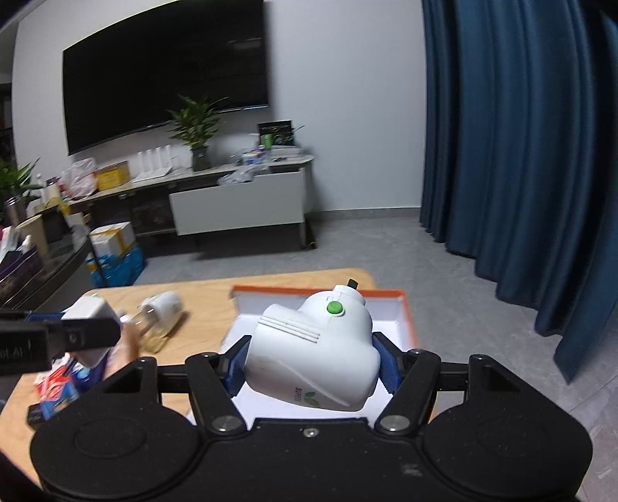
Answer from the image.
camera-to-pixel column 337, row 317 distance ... 11.5 centimeters
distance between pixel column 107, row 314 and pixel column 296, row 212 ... 114.5 centimeters
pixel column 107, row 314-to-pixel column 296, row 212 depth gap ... 110.8 centimeters
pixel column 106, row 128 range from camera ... 123.0 centimeters
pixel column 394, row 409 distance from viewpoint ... 6.3 centimeters
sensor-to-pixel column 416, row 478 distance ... 3.9 centimeters
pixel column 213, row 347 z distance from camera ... 33.8 centimeters
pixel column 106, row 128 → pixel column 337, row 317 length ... 187.7 centimeters
